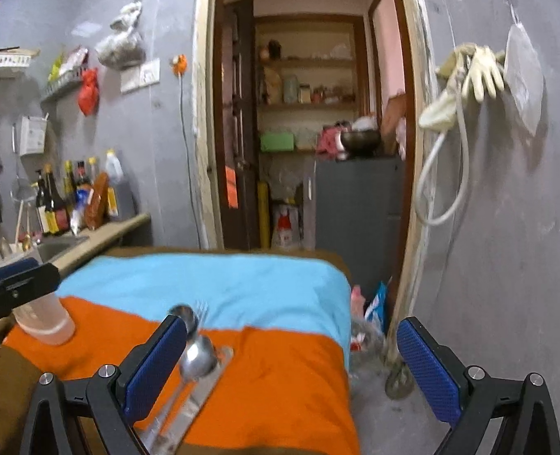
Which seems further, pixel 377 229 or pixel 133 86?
pixel 377 229

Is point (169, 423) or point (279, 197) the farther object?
point (279, 197)

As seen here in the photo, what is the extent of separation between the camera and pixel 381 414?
0.73m

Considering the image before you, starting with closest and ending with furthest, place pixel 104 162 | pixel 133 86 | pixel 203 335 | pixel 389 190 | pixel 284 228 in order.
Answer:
pixel 203 335 < pixel 133 86 < pixel 104 162 < pixel 389 190 < pixel 284 228

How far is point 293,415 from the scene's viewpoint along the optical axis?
16.9 centimetres

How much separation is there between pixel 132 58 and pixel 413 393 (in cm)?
168.1

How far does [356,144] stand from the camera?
3.877 ft

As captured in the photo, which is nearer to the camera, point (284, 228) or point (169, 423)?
point (169, 423)

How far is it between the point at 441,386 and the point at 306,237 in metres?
1.46

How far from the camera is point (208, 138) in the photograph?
2.496 ft

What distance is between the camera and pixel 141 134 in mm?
737

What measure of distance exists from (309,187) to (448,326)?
0.86 m

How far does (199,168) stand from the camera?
2.534 feet

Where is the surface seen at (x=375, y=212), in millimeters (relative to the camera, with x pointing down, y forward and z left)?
(-74, 1128, -446)

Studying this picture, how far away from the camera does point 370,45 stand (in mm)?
1491

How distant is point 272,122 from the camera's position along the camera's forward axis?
77.31 inches

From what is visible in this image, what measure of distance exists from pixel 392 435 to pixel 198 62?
146.9cm

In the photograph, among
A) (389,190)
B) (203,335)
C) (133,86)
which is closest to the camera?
(203,335)

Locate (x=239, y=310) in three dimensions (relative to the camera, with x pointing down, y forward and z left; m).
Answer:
(0.105, 0.309, 0.053)

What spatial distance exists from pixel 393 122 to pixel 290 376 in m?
1.32

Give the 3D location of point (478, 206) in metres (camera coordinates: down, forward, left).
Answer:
(-0.070, 0.561, -0.566)

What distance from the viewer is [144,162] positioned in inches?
30.30

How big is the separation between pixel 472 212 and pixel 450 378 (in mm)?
746
